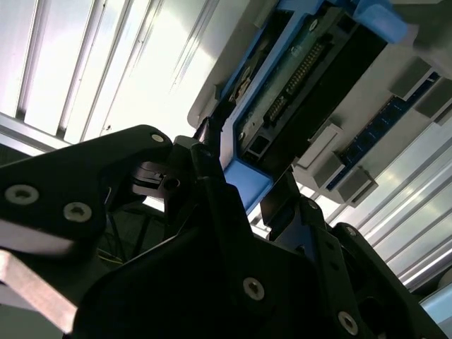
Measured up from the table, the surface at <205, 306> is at 22.8 cm.
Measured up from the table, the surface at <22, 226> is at 22.4 cm.
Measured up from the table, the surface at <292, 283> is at 21.6 cm.
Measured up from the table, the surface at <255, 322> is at 23.3 cm.
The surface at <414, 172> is 0.0 cm above the table.
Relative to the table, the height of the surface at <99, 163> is 19.6 cm.
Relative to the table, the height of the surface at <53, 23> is 0.0 cm.
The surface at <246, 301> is 23.0 cm above the table.
